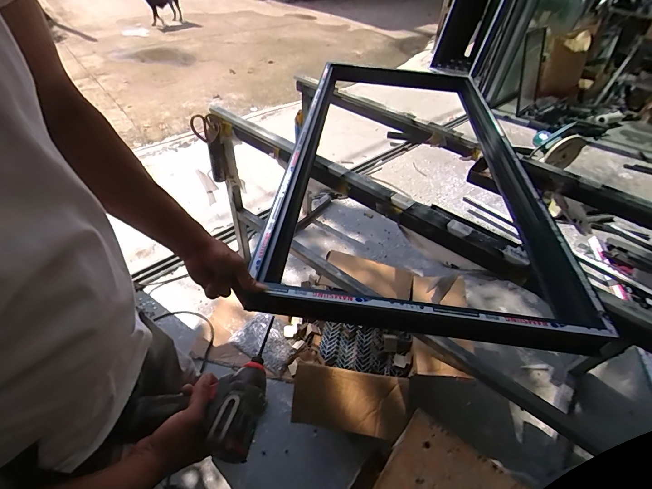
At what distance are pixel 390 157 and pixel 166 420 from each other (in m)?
2.31

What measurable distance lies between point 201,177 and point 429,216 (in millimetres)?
880

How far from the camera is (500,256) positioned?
64.2cm

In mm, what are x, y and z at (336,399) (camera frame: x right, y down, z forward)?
(30, 457, 952)

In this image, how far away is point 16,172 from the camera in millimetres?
204

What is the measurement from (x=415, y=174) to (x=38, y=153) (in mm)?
2181

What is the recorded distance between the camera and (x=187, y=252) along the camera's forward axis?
47.4 centimetres

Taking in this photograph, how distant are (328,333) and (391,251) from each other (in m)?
0.62

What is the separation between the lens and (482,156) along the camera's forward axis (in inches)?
36.69

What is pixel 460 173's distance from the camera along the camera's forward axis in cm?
217.1

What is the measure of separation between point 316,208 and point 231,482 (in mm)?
1287

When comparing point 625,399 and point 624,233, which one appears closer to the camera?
point 625,399

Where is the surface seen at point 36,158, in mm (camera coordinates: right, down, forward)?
(-193, -58, 216)

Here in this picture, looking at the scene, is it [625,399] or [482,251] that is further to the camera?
[625,399]

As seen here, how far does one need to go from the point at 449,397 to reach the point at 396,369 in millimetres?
279

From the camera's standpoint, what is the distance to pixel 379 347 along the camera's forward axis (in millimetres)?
1079

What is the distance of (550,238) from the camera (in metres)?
0.60

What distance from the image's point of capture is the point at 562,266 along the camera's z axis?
21.81 inches

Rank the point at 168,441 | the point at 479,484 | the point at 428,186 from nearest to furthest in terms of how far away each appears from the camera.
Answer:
the point at 168,441
the point at 479,484
the point at 428,186

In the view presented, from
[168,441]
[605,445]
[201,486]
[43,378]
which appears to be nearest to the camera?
[43,378]

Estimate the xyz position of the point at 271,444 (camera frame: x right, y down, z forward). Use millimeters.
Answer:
(-175, 639, 1032)

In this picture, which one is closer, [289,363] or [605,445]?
[605,445]

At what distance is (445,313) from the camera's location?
19.00 inches
